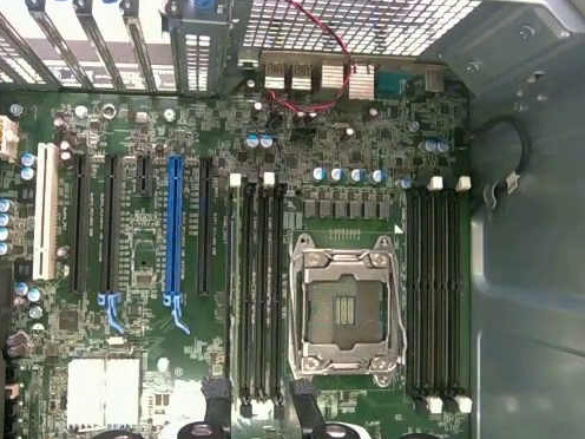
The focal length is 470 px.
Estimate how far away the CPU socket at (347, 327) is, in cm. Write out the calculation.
Real size ≈ 8.3 cm
Edges: (346, 373), (349, 249)
Apparent size = √((349 - 346)² + (373 - 249)²) = 124 px
Distance = focal length × real size / apparent size = 470 × 8.3 / 124 = 31.5 cm
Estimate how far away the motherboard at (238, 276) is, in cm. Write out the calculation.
Real size ≈ 30.7 cm
Edges: (16, 281), (467, 272)
Apparent size = √((467 - 16)² + (281 - 272)²) = 451 px
Distance = focal length × real size / apparent size = 470 × 30.7 / 451 = 32.0 cm
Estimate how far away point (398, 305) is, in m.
0.32
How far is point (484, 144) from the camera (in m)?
0.32
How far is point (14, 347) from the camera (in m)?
0.29
